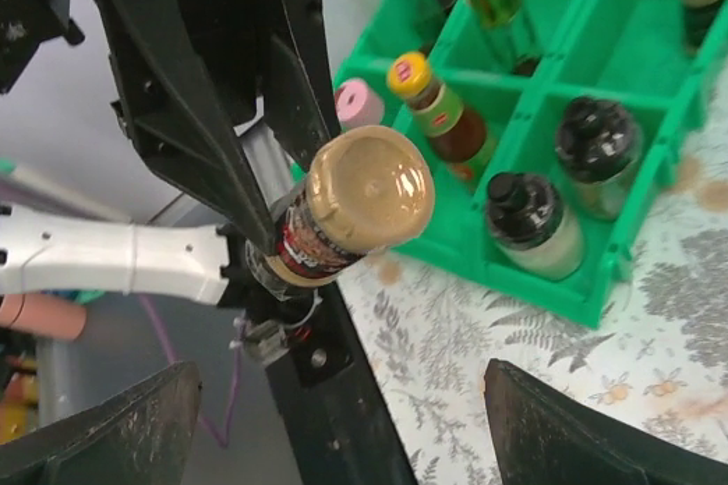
Estimate the distance from the camera to the black-capped jar at [598, 134]. (Unit: inches) A rough figure will do. -> 15
How far does the camera sit from the dark-labelled bottle at [452, 126] in inches? A rough figure will do. -> 18
How far is the green tray from where the picture was taken in inches? A rough figure will do. -> 20
